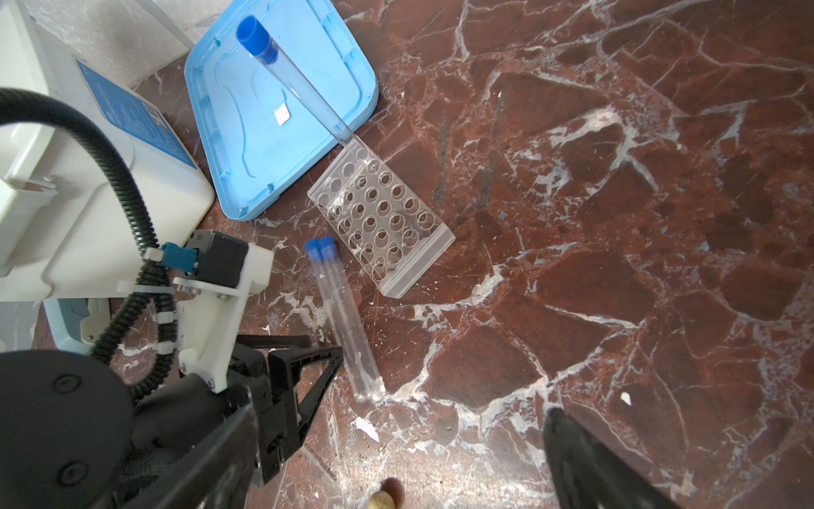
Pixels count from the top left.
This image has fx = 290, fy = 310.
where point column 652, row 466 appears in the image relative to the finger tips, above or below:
Below.
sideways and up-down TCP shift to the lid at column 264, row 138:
16.9 cm left, 4.7 cm up.
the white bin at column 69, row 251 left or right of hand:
Left.
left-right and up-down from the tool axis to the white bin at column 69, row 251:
34.8 cm left, 4.6 cm down.
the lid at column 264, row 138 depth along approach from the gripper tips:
34.2 cm.
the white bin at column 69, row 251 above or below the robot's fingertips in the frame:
Above.
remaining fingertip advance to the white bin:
21.9 cm.
